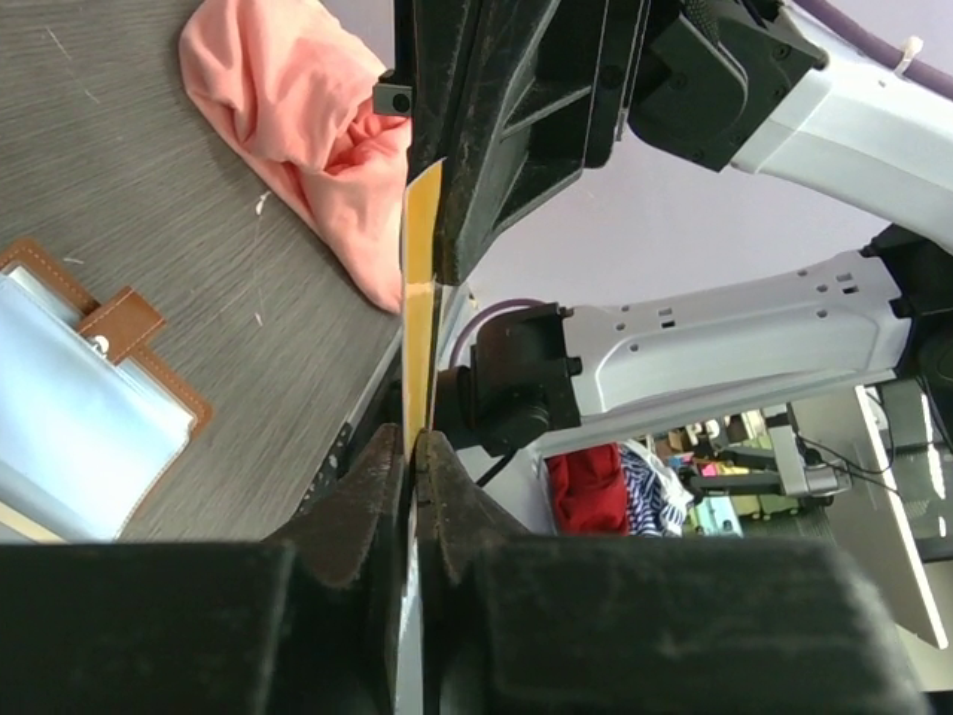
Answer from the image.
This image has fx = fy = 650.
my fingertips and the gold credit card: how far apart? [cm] Distance is 3.3 cm.
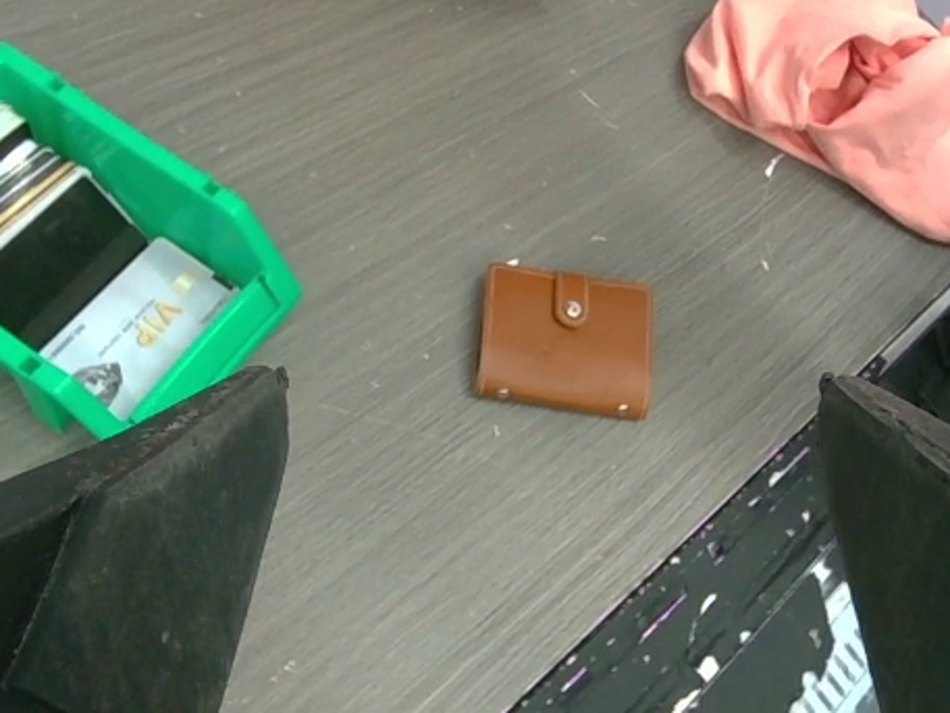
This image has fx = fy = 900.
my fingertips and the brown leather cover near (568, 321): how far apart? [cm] Distance is 37.9 cm.
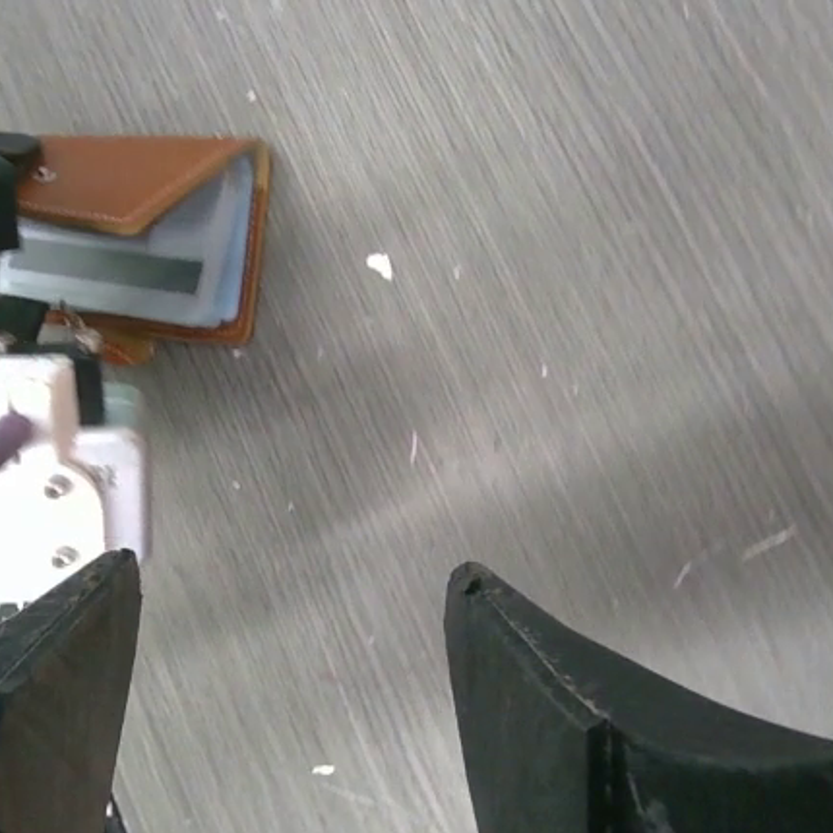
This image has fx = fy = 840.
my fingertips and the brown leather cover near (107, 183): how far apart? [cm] Distance is 17.5 cm.
